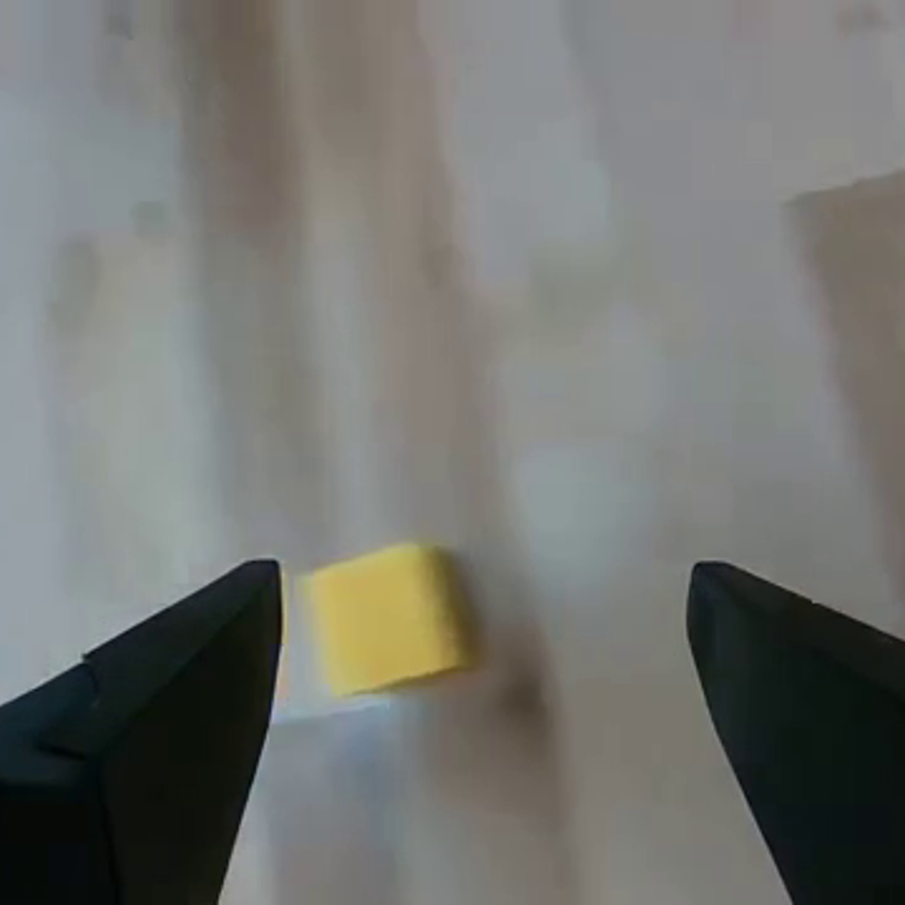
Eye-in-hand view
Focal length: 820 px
how far left-right is the small yellow block near 378,619 relative to the hand
Use meters. -> My estimate is 0.019 meters left.
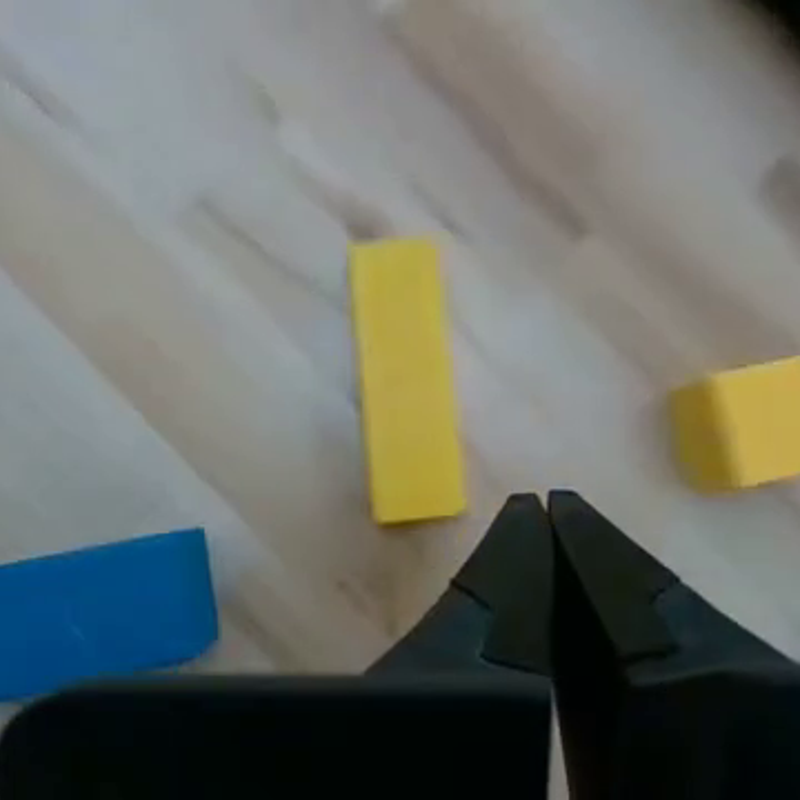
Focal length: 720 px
how far left-right is the yellow bar near 405,412 relative to the hand
Use meters. -> My estimate is 0.026 meters left.
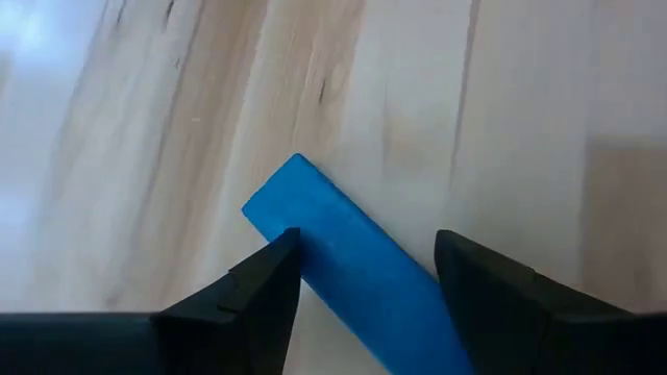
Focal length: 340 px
how far left-right is the blue block near 344,265 relative to the hand
Use meters. -> My estimate is 0.008 meters left.
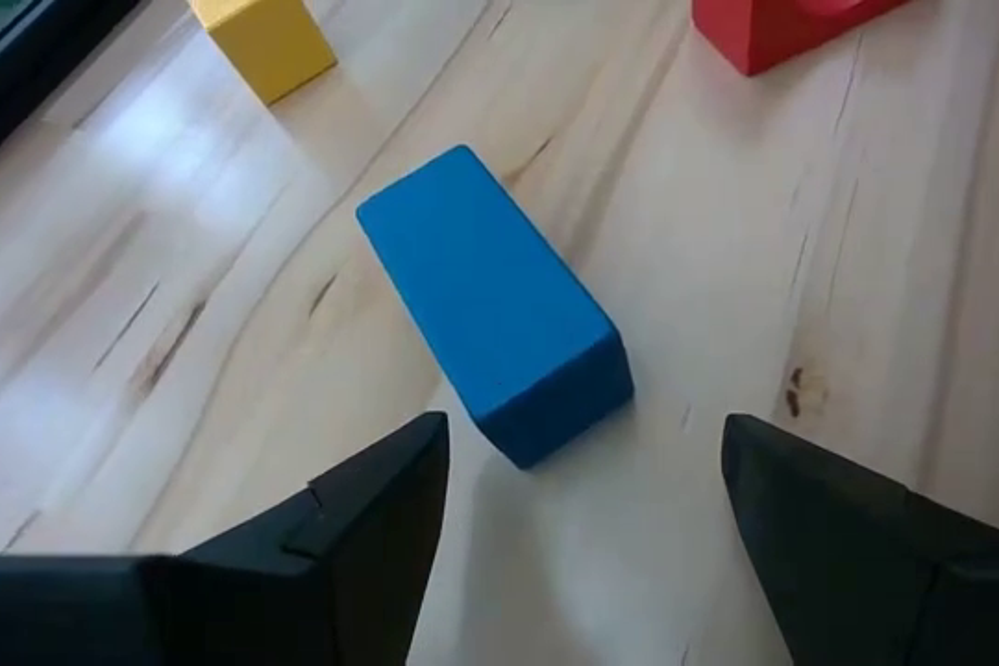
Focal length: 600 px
how far left-right is the blue block relative to the hand
Use meters. -> My estimate is 0.017 meters left.
